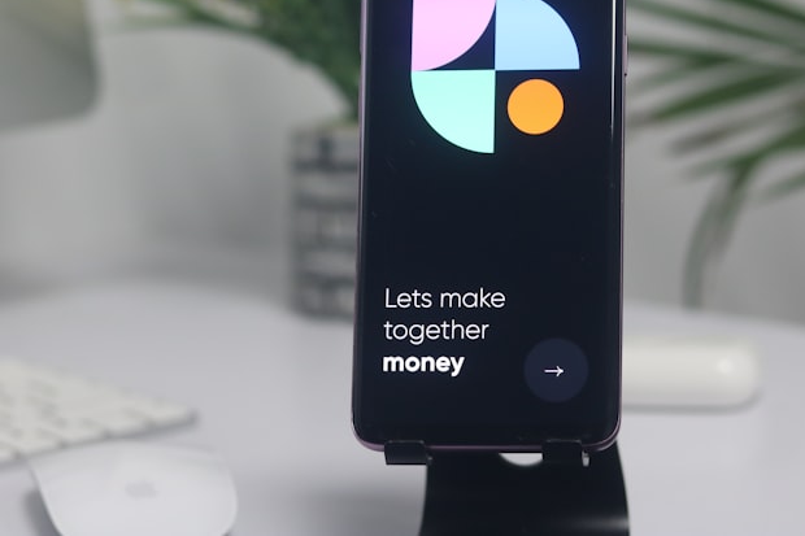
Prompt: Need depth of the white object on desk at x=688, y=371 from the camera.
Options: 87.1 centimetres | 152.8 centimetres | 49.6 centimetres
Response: 87.1 centimetres

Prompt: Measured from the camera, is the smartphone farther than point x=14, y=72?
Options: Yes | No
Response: No

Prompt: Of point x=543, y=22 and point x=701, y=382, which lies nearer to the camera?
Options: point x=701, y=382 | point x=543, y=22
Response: point x=543, y=22

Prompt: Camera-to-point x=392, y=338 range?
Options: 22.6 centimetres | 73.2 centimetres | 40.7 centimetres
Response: 73.2 centimetres

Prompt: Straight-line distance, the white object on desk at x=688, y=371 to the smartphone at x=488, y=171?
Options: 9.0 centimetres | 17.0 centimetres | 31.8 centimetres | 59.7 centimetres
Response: 17.0 centimetres

